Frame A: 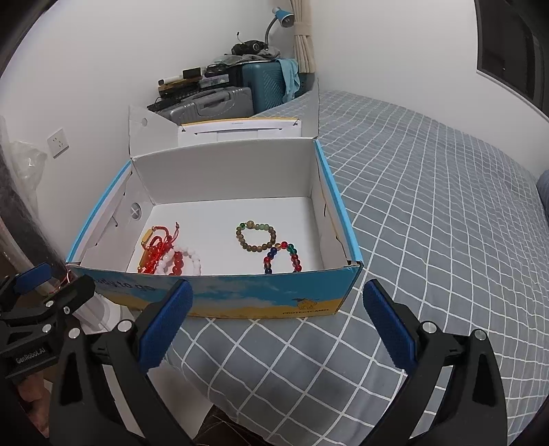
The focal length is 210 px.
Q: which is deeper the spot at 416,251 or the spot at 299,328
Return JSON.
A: {"answer": "spot at 416,251"}
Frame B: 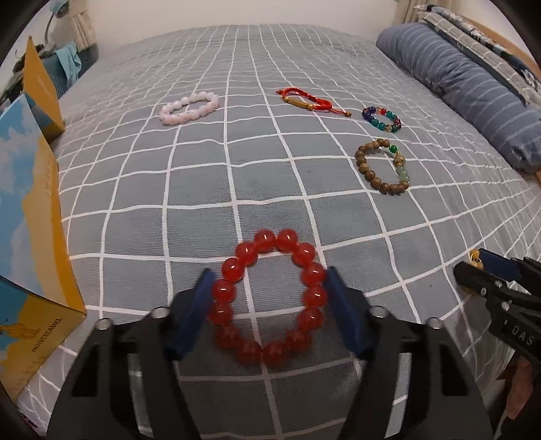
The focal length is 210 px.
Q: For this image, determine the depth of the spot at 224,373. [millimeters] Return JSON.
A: {"answer_mm": 82}
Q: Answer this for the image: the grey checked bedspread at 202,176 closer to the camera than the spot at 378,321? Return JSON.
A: {"answer": false}
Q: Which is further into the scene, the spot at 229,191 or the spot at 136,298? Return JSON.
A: {"answer": "spot at 229,191"}
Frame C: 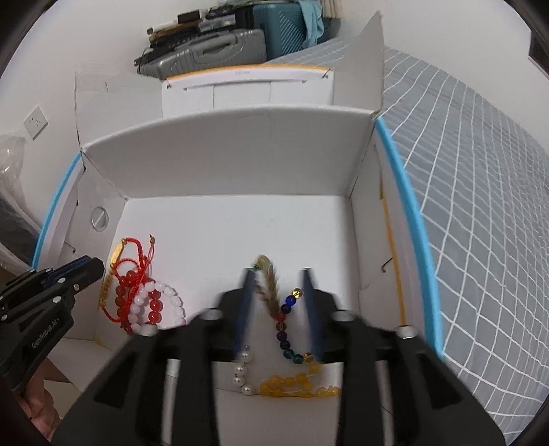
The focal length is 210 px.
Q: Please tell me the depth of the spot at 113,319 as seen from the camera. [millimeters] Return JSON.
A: {"answer_mm": 177}
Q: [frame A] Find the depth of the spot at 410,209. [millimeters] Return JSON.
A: {"answer_mm": 374}
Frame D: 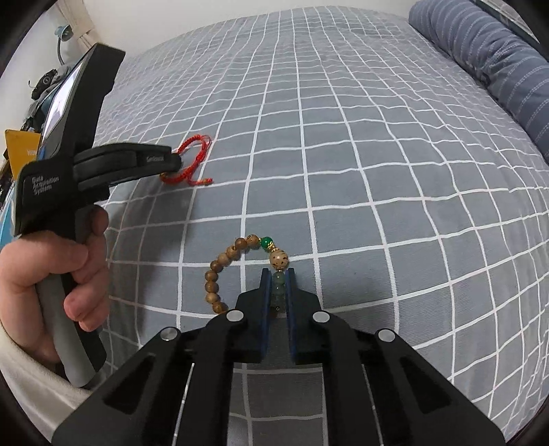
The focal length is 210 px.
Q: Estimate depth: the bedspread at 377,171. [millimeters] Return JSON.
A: {"answer_mm": 164}
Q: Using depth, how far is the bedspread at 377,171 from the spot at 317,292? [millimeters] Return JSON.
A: {"answer_mm": 113}
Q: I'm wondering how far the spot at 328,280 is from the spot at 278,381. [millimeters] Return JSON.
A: {"answer_mm": 72}
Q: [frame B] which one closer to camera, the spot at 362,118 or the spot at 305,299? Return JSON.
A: {"answer": "spot at 305,299"}
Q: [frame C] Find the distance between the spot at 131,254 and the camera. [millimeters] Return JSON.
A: {"answer_mm": 221}
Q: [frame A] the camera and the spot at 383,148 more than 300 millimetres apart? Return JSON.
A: {"answer": true}
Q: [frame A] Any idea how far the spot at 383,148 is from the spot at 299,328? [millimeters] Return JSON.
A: {"answer_mm": 626}
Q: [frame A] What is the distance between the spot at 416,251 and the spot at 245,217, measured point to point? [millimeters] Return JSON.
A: {"answer_mm": 294}
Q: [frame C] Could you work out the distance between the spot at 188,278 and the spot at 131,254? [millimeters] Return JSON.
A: {"answer_mm": 97}
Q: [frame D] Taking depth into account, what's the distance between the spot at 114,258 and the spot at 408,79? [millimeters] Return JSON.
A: {"answer_mm": 510}
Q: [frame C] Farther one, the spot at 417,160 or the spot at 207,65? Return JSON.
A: {"answer": "spot at 207,65"}
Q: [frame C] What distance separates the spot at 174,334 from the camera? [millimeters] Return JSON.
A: {"answer_mm": 68}
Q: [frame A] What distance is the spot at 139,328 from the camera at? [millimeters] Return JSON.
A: {"answer_mm": 62}
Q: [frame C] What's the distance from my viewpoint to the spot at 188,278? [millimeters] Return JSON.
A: {"answer_mm": 206}
